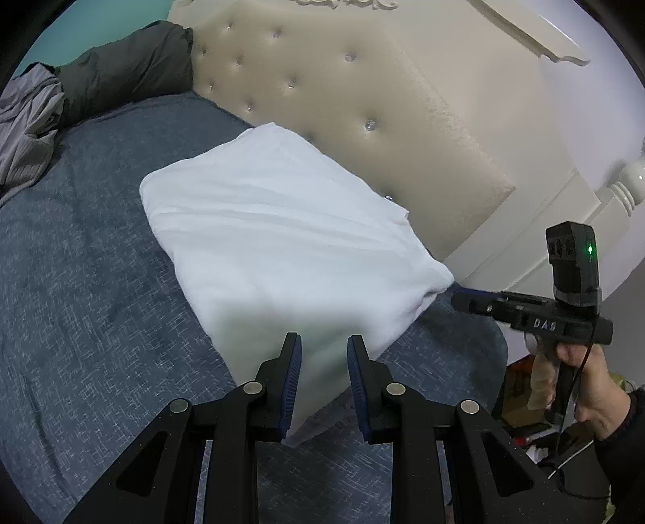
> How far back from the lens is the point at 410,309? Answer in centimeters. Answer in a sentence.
In this image, the depth of the point at 410,309 is roughly 16.1 cm.
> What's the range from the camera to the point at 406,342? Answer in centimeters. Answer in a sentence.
The z-distance from the camera to the point at 406,342 is 29.9 cm.
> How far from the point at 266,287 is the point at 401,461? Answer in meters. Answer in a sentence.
The real-world distance between the point at 401,461 and the point at 266,287 is approximately 0.118 m.
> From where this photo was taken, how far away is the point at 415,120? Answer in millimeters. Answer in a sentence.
In this image, the depth of the point at 415,120 is roughly 324 mm.
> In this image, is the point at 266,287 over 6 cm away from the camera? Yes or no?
Yes.
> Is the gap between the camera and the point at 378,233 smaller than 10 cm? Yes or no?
No.
